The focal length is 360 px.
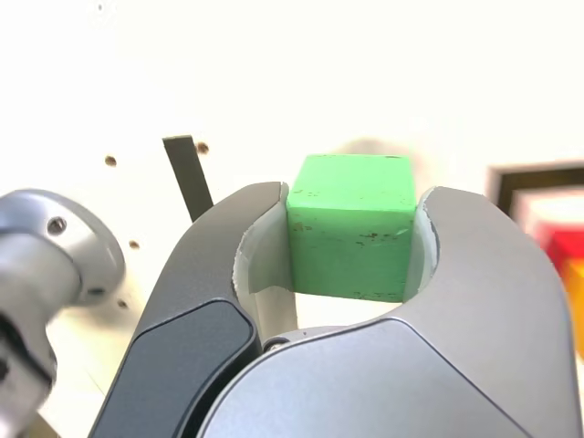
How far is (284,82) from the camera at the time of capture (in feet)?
0.556

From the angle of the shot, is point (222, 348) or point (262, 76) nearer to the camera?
point (222, 348)

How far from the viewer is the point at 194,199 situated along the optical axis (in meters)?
0.214

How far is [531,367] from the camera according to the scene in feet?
0.173

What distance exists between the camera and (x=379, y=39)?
15.4 centimetres

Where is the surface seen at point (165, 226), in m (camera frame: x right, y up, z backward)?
(-0.079, -0.005, -0.228)

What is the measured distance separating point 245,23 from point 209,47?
0.021 m

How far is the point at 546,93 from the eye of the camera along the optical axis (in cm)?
15.6

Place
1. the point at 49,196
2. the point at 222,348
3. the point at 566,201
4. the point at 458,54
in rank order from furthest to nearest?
the point at 49,196 → the point at 566,201 → the point at 458,54 → the point at 222,348

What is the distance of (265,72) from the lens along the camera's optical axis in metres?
0.168

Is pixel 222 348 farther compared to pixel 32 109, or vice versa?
pixel 32 109

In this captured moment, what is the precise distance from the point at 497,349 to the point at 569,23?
15.2cm

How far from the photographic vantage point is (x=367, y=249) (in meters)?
0.103

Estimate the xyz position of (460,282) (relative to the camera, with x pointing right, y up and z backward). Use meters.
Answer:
(0.032, -0.012, -0.067)

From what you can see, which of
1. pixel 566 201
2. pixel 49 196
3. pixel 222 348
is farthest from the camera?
pixel 49 196

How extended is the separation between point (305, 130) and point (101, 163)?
12.3 cm

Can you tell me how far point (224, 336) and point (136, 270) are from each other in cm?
21.1

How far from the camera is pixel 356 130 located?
0.179 metres

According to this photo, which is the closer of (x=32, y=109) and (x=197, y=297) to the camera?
(x=197, y=297)

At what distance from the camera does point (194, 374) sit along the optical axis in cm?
6.1

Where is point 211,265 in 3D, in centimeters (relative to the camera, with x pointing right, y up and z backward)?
(-1.8, -1.0, -8.1)

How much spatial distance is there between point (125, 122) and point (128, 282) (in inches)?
4.86

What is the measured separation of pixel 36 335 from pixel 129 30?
0.592 ft
